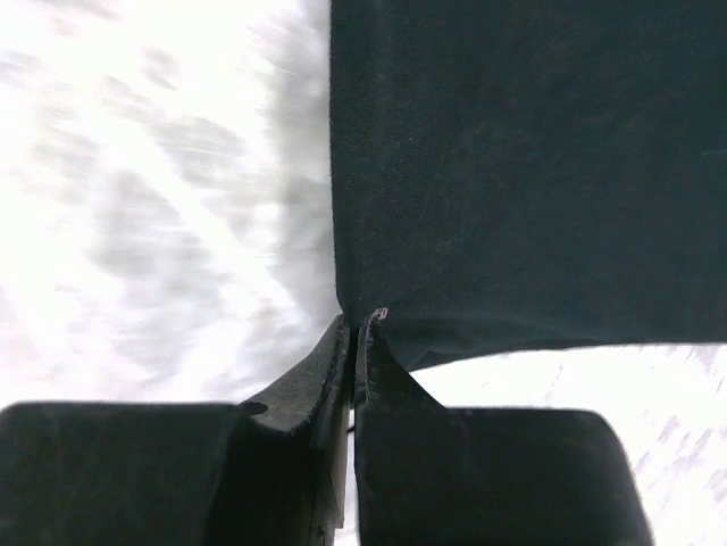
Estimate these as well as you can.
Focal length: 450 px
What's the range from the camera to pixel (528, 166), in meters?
0.191 m.
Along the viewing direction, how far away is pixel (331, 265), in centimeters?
19.9 cm.
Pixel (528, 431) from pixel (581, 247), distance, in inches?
7.5 in.
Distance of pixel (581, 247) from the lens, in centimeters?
20.4 cm.
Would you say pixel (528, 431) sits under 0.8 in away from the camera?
Nope.
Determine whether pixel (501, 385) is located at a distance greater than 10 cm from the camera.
Yep.
